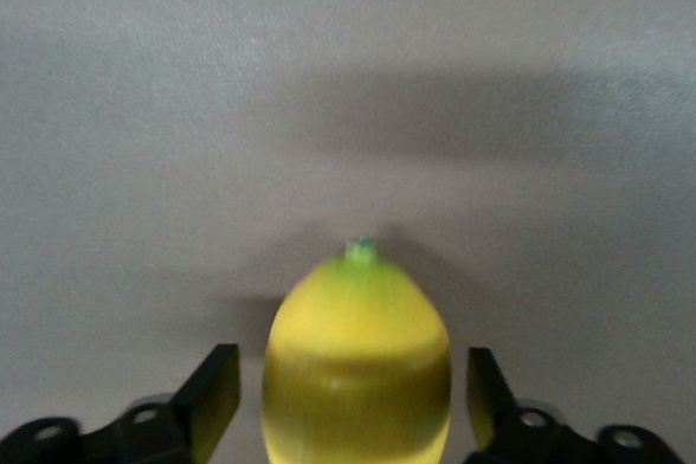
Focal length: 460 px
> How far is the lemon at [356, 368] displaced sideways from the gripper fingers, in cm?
0.3 right
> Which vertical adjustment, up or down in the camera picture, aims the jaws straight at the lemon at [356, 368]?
up
